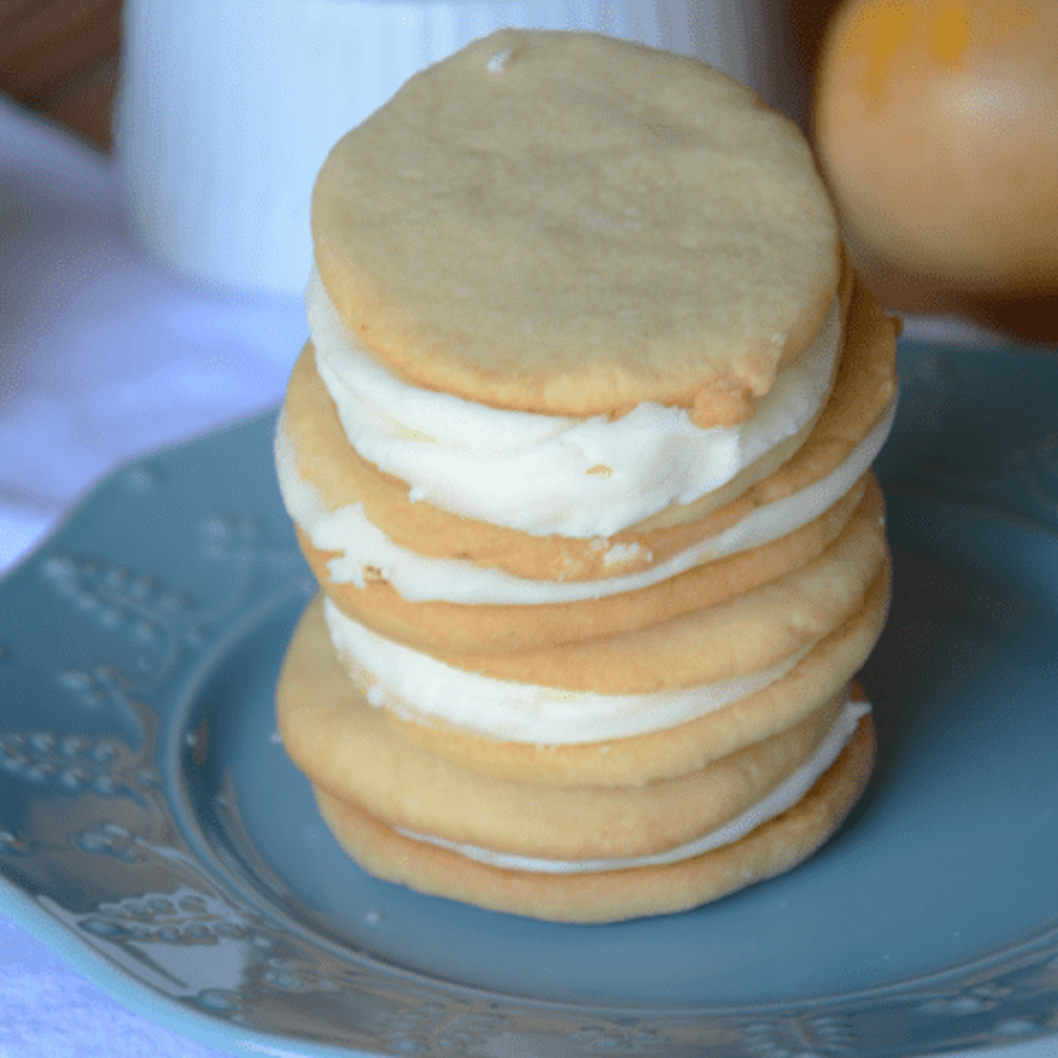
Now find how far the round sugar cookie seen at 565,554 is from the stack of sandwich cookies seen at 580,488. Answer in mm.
9 millimetres
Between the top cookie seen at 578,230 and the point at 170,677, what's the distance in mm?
98 millimetres
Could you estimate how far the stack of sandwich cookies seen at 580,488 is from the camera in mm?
247 millimetres
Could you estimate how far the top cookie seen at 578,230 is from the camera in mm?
264 millimetres
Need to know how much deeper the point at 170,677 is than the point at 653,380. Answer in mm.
76 millimetres
